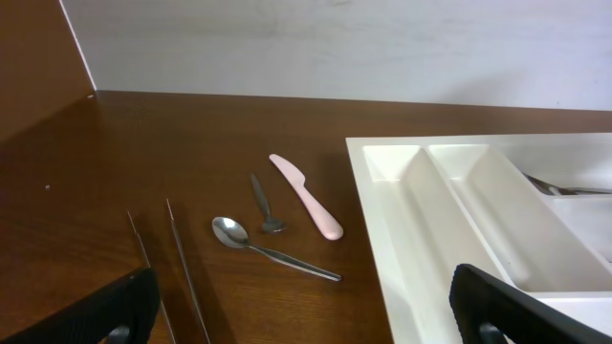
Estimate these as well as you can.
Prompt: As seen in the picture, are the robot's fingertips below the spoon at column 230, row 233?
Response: Yes.

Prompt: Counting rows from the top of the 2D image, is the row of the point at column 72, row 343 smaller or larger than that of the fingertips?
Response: The row number is larger for the point at column 72, row 343.

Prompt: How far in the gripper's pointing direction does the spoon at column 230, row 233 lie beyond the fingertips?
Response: 19.5 centimetres ahead.

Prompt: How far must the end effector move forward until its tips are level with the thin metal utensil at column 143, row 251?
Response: 17.3 centimetres in the pointing direction.

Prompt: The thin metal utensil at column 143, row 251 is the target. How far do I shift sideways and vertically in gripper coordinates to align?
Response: Move the gripper 16.4 centimetres to the left and 13.6 centimetres down.

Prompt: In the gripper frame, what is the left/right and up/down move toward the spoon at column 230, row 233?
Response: The alignment correction needed for the spoon at column 230, row 233 in the gripper's frame is 8.0 centimetres to the left and 13.0 centimetres down.

